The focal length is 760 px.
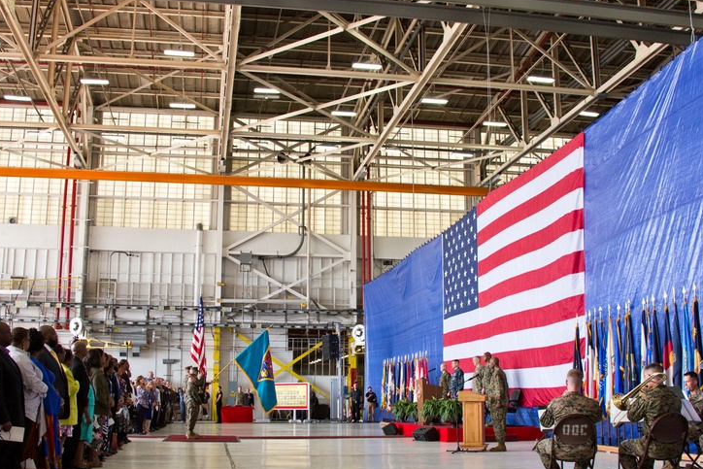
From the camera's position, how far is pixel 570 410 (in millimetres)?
5780

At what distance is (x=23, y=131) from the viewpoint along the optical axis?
26404 millimetres

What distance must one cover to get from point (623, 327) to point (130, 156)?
68.2ft

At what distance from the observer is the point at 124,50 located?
22.5 m

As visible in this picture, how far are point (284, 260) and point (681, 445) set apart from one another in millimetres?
22344

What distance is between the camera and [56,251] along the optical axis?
26.0 metres

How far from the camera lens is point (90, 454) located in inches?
331

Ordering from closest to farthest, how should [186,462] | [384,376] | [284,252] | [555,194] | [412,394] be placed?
1. [186,462]
2. [555,194]
3. [412,394]
4. [384,376]
5. [284,252]

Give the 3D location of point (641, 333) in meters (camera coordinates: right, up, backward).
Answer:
(3.66, -1.25, -9.59)

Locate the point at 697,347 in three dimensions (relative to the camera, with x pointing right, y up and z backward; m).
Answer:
(3.84, -1.25, -8.42)

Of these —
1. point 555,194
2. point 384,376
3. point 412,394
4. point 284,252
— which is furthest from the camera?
point 284,252

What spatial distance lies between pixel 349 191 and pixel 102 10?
1119 centimetres

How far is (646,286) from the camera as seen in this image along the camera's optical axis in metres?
9.56

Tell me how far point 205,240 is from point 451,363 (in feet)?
42.8

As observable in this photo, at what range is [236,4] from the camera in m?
11.8

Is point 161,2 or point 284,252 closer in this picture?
point 161,2

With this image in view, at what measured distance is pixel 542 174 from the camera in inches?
505

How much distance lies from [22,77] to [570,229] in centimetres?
1907

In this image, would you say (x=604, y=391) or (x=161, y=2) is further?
(x=161, y=2)

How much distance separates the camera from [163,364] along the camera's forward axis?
26.3 metres

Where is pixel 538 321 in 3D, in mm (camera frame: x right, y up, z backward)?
(3098, -1450, -12574)

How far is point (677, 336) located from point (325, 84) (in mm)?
16947

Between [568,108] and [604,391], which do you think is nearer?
[604,391]
